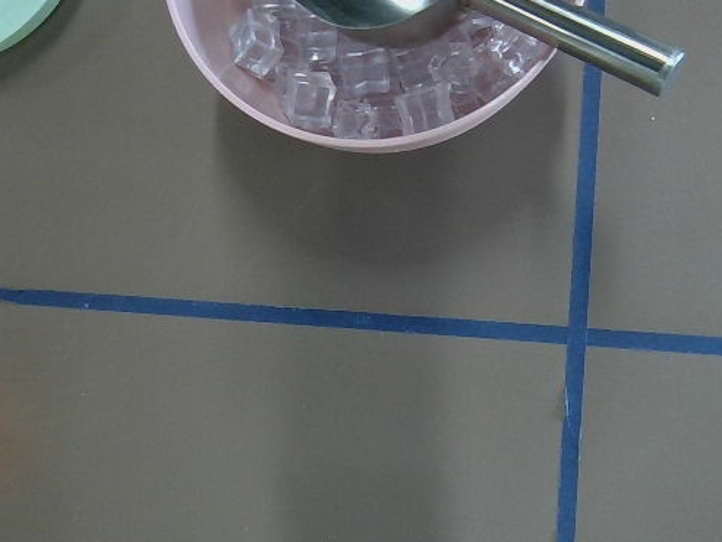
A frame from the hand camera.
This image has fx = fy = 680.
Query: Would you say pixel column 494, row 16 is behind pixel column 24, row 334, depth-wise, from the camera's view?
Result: No.
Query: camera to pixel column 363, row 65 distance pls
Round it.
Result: 35 cm.
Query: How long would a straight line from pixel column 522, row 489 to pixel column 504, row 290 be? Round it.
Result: 11 cm.
